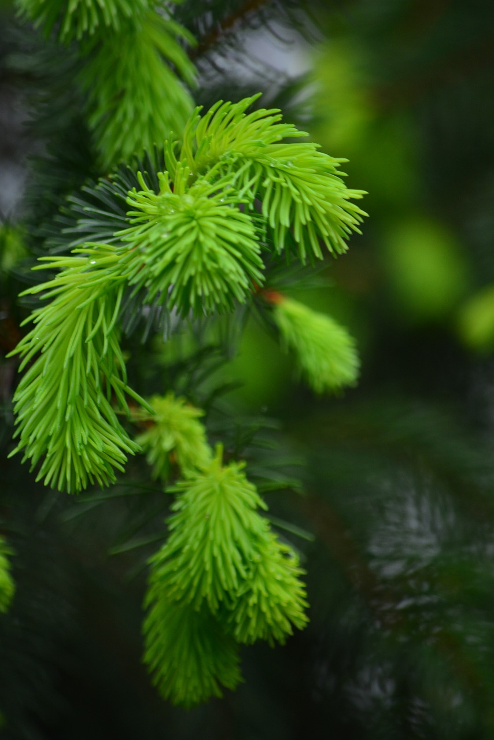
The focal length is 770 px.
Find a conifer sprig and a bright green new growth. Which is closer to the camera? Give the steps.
Conifer sprig: pixel (217, 585), depth ≈ 22.2 cm
Bright green new growth: pixel (179, 277), depth ≈ 19.8 cm
Comparison: 19.8 < 22.2
Closer: bright green new growth
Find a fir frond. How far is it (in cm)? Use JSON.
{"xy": [73, 375], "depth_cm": 21.0}
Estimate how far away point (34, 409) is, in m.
0.212
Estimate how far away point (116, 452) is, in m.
0.211
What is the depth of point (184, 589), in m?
0.229
